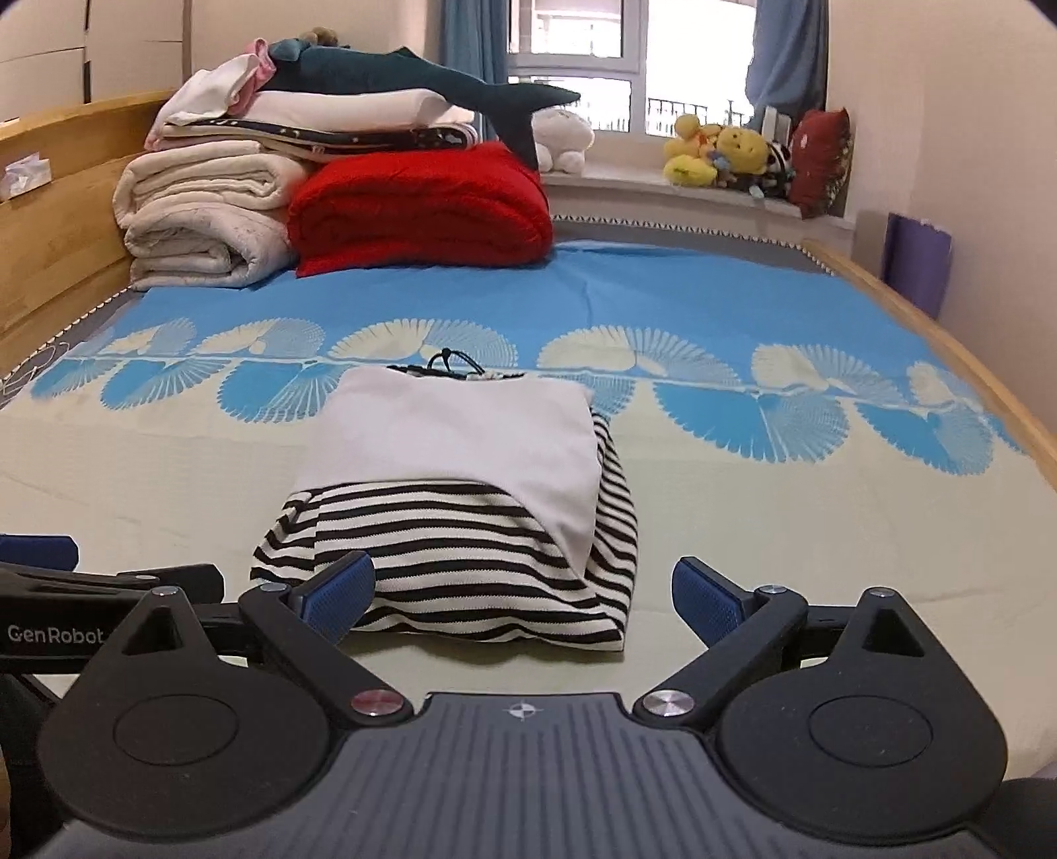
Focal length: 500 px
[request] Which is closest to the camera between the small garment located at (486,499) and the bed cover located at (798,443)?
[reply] The small garment
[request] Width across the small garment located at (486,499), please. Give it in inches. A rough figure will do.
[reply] About 11 inches
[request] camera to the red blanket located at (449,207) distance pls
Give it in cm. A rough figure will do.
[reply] About 90 centimetres
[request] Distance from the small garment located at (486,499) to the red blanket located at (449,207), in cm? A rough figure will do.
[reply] About 78 centimetres
